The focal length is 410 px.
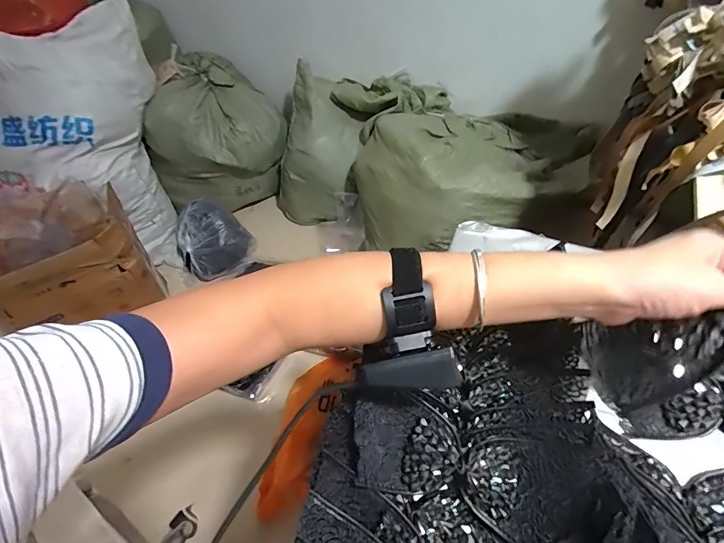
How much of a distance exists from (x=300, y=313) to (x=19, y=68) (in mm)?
1268

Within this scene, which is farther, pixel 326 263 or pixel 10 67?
pixel 10 67

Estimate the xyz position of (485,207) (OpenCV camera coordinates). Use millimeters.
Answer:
(311, -162, 1026)

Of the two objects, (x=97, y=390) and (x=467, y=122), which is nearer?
(x=97, y=390)

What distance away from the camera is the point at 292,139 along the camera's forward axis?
4.649ft

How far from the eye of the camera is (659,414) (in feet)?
1.251

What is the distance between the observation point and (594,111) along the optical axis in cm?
126.1

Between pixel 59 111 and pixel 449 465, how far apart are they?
1378 mm

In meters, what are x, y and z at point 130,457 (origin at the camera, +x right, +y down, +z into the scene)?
(-0.592, 0.475, 1.040)

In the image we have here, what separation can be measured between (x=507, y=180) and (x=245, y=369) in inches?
36.50

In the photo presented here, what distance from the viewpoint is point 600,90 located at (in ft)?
3.970

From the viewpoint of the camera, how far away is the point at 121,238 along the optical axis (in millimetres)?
1044

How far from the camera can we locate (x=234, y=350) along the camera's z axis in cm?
26.8

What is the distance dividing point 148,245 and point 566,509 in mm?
1493

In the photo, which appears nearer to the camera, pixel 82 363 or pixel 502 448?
pixel 82 363

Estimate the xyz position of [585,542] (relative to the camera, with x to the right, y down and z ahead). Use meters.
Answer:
(0.165, 0.201, 0.301)

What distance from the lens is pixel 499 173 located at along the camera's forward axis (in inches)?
41.14

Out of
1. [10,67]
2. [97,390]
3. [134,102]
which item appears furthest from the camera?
[134,102]

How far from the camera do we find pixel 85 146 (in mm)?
1166

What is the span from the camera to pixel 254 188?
1.539m

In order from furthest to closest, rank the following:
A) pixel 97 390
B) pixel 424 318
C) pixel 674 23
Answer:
1. pixel 674 23
2. pixel 424 318
3. pixel 97 390

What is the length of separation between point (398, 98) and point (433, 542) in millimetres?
1146

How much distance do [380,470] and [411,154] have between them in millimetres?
869
